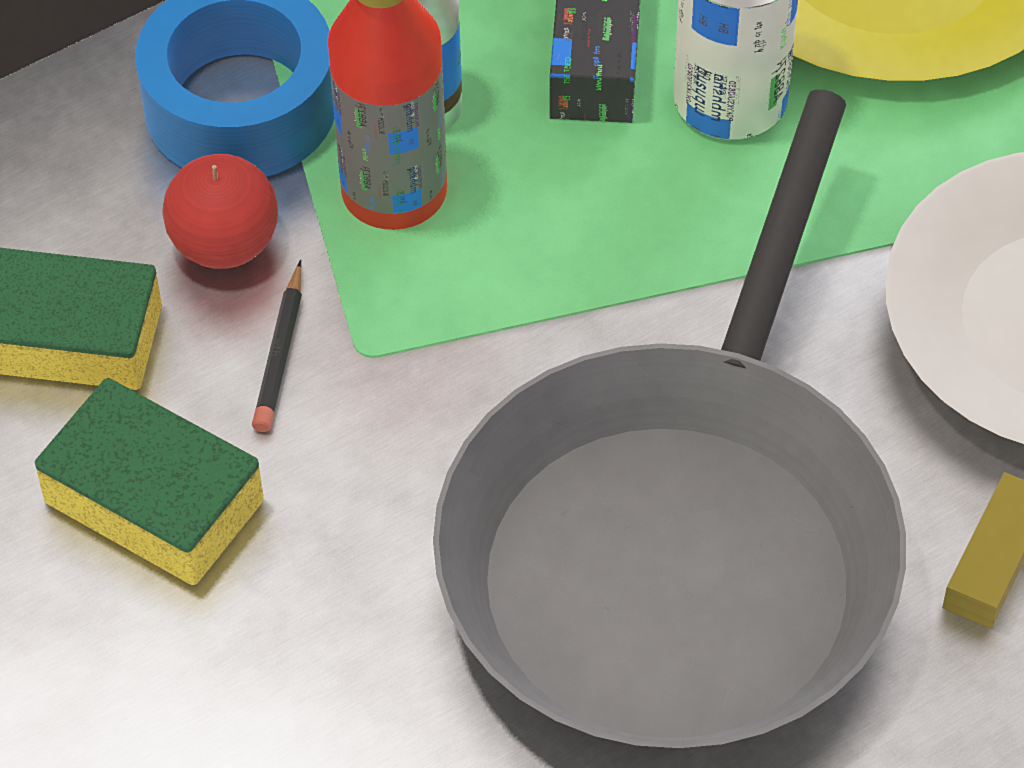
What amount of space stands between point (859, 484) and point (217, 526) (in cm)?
33.3

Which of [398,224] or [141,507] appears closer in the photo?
[141,507]

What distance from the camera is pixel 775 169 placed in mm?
1748

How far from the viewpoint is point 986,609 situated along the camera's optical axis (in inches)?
61.72

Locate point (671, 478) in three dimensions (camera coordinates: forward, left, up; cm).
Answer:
(162.8, -8.4, -5.0)

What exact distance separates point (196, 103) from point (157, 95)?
0.023 m

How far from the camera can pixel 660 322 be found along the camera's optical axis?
5.546ft

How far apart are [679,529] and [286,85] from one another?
34.3 cm

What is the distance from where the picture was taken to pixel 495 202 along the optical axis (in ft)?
5.696

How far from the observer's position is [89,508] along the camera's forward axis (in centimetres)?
159.7

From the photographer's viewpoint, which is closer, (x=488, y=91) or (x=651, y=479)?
(x=651, y=479)

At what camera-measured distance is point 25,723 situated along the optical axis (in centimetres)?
155.4

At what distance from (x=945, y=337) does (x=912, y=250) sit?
5.4 centimetres

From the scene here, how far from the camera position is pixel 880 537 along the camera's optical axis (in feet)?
5.165

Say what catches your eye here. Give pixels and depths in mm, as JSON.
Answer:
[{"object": "sponge", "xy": [150, 480], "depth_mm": 1589}, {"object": "pan", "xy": [677, 523], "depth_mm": 1612}]

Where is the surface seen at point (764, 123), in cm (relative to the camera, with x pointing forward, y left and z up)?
(175.0, -14.4, 14.8)

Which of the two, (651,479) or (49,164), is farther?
(49,164)

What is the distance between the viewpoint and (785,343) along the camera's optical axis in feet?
5.518
